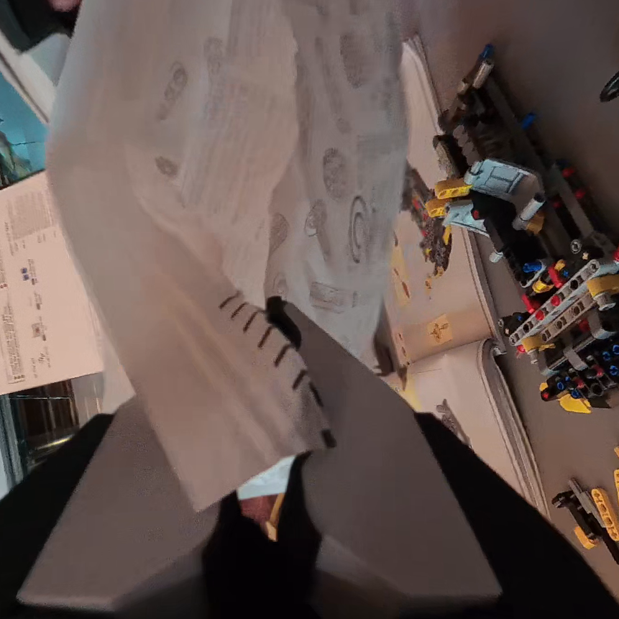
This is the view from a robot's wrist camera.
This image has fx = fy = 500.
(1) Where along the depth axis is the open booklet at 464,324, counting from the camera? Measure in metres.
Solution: Close to 0.430 metres.
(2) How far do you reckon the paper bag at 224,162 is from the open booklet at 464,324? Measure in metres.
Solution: It's about 0.342 metres.
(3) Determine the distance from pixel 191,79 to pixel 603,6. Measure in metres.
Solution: Roughly 0.262 metres.
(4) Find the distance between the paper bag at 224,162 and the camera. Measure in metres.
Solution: About 0.125 metres from the camera.
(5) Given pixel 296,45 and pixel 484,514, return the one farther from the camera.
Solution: Pixel 296,45 is further away.
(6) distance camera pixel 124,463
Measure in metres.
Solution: Depth: 0.080 metres.
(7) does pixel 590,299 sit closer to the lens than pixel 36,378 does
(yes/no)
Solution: yes
